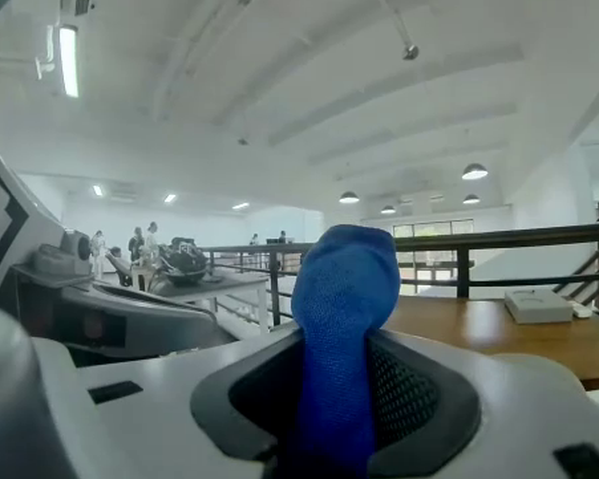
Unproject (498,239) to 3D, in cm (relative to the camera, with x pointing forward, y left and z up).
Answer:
(59.7, -82.4, -0.8)

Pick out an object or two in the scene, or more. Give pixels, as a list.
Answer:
- cloth (343, 291)

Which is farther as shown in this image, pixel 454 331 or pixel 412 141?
pixel 412 141

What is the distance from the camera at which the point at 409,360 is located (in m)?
0.07

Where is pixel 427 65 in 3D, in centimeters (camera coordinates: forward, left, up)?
(195.9, -173.4, 254.9)

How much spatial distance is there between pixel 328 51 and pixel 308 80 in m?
0.62

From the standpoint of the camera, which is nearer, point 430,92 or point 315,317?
point 315,317

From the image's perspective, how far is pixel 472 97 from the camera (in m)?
2.15

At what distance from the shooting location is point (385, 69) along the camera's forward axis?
2.21 meters

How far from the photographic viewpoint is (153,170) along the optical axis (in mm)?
3292

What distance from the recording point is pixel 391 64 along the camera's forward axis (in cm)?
209.6

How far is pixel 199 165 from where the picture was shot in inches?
147.44

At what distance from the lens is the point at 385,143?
12.577 feet

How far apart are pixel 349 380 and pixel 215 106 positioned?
401.7cm

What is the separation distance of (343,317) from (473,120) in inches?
179.65

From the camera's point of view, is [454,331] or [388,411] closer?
[388,411]

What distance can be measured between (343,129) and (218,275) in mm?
3594

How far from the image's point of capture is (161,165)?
10.966ft
